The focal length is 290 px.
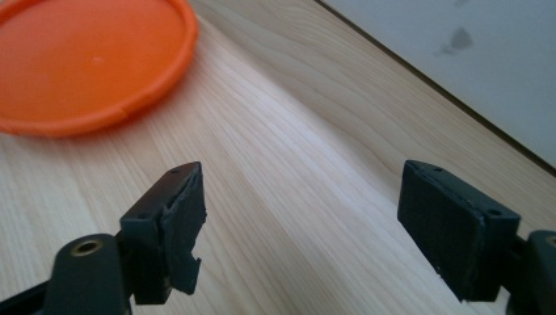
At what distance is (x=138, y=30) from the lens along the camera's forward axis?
0.702 feet

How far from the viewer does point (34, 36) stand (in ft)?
0.687

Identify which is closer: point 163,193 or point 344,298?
point 163,193

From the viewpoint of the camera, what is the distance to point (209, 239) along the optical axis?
144 mm

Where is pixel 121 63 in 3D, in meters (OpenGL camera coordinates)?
(-0.110, 0.066, -0.199)

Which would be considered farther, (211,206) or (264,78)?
(264,78)

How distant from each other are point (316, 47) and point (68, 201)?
18.5 cm

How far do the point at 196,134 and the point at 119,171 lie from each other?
0.047m

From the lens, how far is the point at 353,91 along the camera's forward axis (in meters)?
0.190

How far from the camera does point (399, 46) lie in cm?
19.3

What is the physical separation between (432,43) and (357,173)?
0.094m

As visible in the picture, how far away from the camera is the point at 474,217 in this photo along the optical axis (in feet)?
0.217

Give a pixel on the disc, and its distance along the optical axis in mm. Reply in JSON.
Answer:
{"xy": [84, 62], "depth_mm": 200}

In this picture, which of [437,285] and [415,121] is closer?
[437,285]

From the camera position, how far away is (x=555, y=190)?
15.6 cm

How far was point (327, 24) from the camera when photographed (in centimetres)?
22.3

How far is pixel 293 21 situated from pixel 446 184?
189mm

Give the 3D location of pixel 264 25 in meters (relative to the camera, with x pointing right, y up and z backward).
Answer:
(-0.010, 0.103, -0.222)
